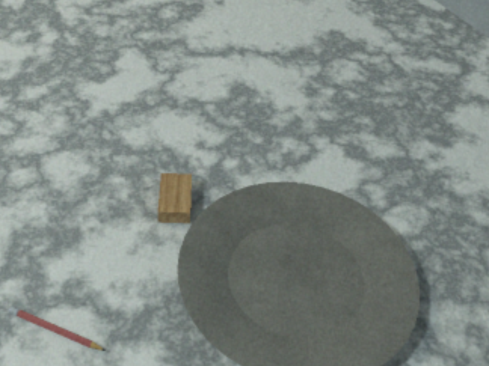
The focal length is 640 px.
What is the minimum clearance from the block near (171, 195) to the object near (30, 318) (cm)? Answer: 15.5 centimeters
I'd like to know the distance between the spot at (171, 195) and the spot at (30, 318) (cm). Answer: 19.7 centimeters
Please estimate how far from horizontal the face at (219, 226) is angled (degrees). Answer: 12°
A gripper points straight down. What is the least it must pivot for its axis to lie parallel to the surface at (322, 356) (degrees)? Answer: 76°
